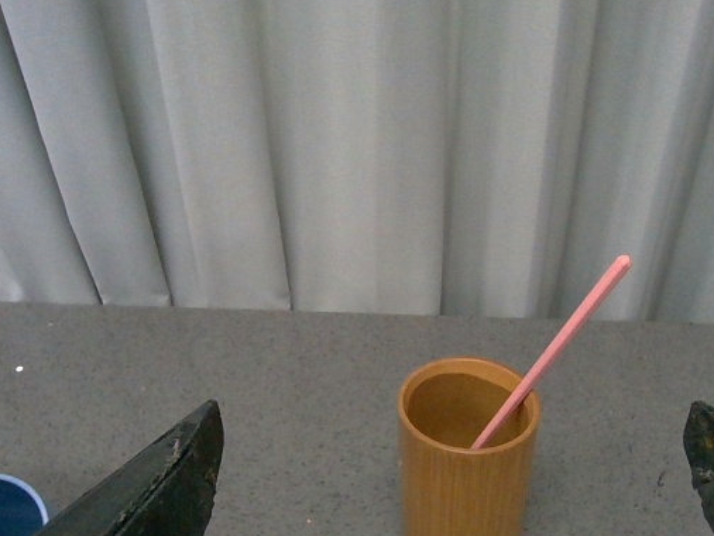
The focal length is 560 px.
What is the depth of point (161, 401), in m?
0.518
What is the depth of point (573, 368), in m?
0.559
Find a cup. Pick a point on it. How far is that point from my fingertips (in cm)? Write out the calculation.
Where the fingertips would meet: at (440, 416), depth ≈ 10.0 cm
Cup: at (463, 495), depth ≈ 31.0 cm
Ahead = object depth − fingertip depth = 31.0 − 10.0 = 21.0 cm
Right of the fingertips ≈ 2.9 cm
Down from the fingertips ≈ 9.1 cm
Distance = √(ahead² + right² + down²) = √(21.0² + 2.9² + 9.1²) = 23.1 cm
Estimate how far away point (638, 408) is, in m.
0.510
